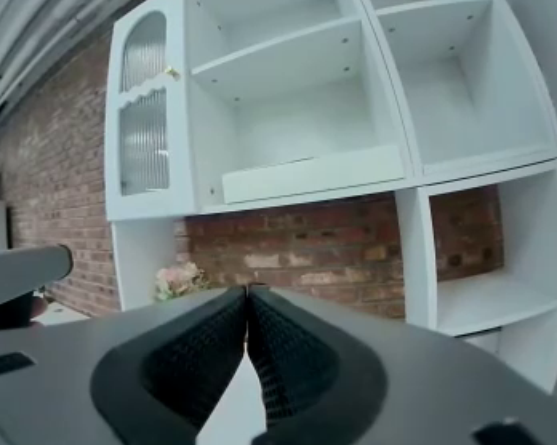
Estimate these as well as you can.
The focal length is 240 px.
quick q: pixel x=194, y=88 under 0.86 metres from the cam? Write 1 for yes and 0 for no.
1
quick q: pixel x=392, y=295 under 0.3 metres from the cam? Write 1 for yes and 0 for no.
0
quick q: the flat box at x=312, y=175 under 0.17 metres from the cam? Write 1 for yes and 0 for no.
0
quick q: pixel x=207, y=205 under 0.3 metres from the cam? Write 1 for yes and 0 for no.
0
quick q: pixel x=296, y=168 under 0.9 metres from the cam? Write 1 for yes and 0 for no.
1
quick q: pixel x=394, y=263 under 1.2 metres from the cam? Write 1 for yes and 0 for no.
1
